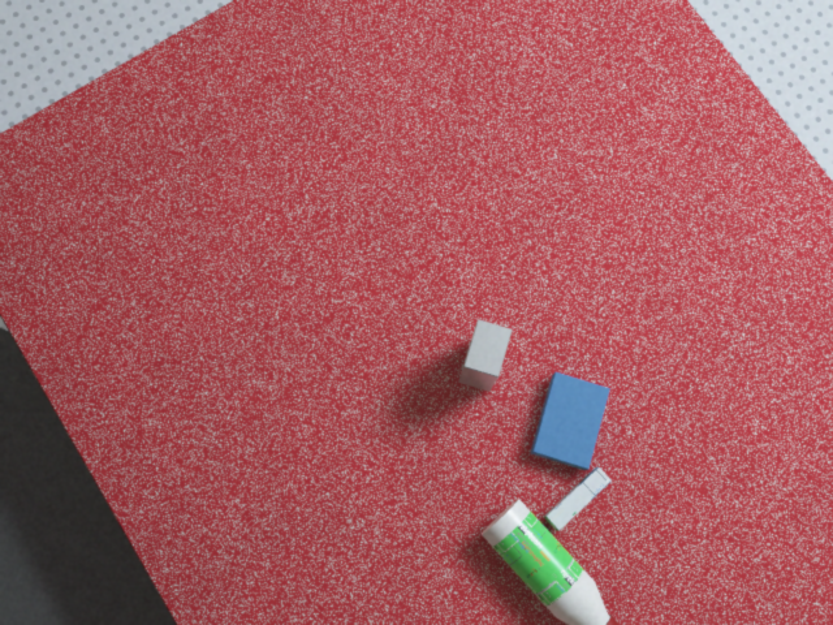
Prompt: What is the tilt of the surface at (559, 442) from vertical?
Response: 90 deg.

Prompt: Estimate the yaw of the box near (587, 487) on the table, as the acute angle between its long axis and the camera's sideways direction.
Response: 42 deg.

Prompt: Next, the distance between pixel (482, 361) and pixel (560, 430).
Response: 12cm.

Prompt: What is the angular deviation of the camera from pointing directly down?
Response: 13 deg.

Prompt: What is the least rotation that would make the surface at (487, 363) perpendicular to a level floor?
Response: 90 deg.

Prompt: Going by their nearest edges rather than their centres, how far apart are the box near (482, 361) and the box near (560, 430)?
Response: 5cm.

